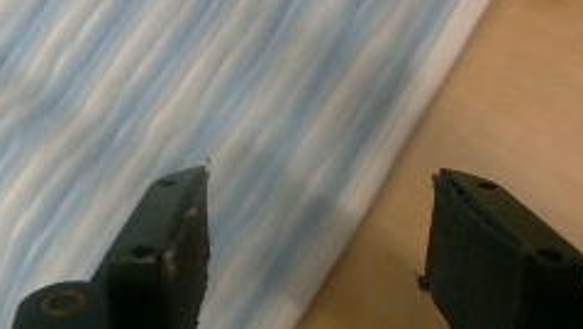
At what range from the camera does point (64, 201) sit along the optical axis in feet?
0.446

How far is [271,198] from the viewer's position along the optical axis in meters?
0.139

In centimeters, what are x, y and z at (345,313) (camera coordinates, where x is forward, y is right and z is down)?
(13.7, 1.4, 3.9)

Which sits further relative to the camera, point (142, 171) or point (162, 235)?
point (142, 171)

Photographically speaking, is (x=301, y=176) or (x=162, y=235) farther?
(x=301, y=176)

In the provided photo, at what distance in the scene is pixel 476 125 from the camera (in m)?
0.145

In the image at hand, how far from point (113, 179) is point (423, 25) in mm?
94

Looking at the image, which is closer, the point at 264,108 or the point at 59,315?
the point at 59,315

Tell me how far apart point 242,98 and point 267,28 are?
2.1 cm

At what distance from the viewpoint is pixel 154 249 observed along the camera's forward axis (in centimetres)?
7.4

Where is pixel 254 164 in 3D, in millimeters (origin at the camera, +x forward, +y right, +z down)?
(140, -10, 0)

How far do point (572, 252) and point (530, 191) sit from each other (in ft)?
0.239

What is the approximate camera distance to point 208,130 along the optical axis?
14.1cm

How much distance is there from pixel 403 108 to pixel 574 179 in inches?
1.94

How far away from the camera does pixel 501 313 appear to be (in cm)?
7.8

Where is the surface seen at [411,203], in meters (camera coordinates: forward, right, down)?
(0.142, 0.032, 0.010)

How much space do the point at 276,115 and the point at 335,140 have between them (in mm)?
17

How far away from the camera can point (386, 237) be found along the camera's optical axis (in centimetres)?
14.0

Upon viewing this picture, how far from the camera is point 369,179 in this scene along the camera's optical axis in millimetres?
142

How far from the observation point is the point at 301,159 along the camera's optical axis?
0.141 meters

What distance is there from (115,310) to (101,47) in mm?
92
